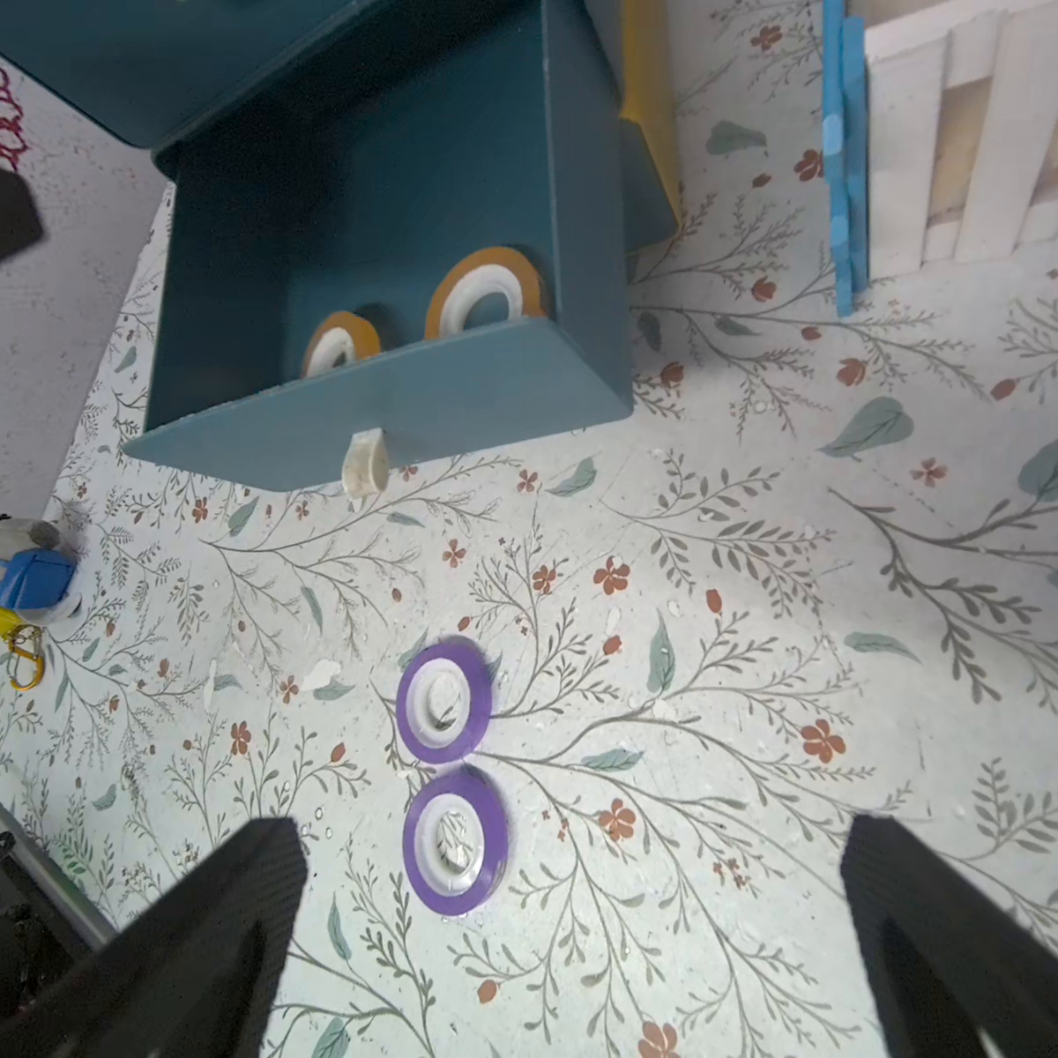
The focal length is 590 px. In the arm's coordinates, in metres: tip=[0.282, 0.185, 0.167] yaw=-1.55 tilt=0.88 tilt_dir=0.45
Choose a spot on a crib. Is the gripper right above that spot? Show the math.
Crib: at (1015, 137)
Where the gripper would land: (758, 780)
Error right in the image: about 0.105 m
Error up in the image: about 0.180 m
Image right, in the arm's axes = (cos(yaw), sin(yaw)) = (cos(-1.55), sin(-1.55)) = (0.021, -1.000)
Image up, in the arm's axes = (-sin(yaw), cos(yaw)) = (1.000, 0.021)
Move = error right * image right + error up * image up = 0.105 * (0.021, -1.000) + 0.180 * (1.000, 0.021) = (0.182, -0.101) m
New position = tip + move = (0.282, 0.185) + (0.182, -0.101) = (0.464, 0.084) m
Distance to move = sqrt(0.182^2 + (-0.101)^2) = 0.208 m
Lined up (within 0.02 m)? 0.208 >= 0.02, so no
